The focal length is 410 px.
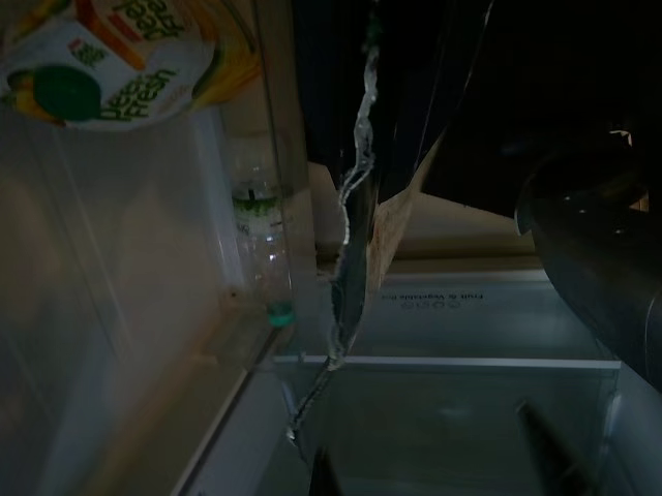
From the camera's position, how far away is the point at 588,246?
267mm

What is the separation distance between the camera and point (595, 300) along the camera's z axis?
0.823 ft

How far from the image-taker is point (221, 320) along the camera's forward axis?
0.462 metres

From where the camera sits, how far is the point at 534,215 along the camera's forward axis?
1.085 ft

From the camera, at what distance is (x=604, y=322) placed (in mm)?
245

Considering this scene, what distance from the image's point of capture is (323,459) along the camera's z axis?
0.096 metres

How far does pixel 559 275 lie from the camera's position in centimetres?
28.9

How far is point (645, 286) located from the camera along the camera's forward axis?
8.54 inches
